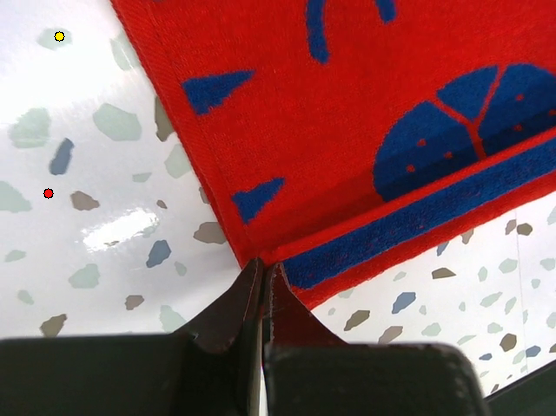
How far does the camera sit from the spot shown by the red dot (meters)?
approx. 0.141 meters
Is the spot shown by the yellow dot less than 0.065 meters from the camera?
nope
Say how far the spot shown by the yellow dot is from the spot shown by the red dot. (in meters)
approx. 0.062 meters
